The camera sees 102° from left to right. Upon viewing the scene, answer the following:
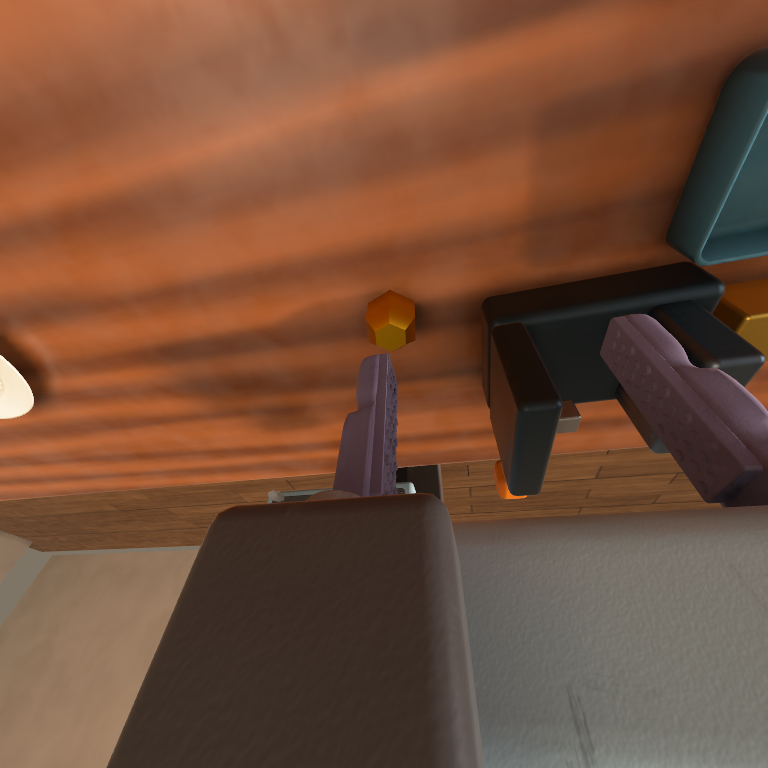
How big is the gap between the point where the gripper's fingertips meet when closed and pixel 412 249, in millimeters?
130

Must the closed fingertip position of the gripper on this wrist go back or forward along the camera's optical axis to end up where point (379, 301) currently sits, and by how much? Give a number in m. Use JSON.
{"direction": "forward", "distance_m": 0.114}

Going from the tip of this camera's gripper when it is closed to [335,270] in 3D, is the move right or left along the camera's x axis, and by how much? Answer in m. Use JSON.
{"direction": "left", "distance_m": 0.040}

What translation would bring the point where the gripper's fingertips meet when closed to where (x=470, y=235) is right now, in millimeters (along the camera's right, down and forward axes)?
(53, -92, 87)

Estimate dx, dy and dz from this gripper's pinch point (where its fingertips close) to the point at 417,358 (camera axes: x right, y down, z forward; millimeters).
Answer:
(26, -17, 163)

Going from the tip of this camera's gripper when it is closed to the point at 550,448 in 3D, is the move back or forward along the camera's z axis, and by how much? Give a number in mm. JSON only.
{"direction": "forward", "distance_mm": 58}

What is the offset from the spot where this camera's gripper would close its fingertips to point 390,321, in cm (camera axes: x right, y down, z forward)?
(0.0, -3.8, 10.0)

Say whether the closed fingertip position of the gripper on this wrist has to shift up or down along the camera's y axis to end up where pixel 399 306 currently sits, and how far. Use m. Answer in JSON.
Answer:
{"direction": "up", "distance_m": 0.050}

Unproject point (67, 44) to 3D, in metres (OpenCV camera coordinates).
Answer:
(-0.155, -0.166, 0.151)

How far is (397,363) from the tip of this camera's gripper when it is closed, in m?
0.169

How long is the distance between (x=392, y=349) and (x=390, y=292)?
0.140 feet

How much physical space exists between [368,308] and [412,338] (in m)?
0.041

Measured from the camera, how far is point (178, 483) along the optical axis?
0.478 m

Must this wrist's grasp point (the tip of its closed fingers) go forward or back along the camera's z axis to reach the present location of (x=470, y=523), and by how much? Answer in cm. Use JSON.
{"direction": "back", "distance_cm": 6.4}

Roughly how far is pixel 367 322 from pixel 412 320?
1.29 inches

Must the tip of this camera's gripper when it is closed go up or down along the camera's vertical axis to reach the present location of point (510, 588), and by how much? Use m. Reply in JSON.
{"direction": "down", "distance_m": 0.036}

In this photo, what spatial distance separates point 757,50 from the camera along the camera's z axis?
0.471 feet

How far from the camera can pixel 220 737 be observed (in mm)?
25

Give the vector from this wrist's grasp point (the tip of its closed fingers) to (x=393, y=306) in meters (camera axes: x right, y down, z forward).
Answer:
(0.003, -0.049, 0.102)

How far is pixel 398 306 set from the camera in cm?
22.4
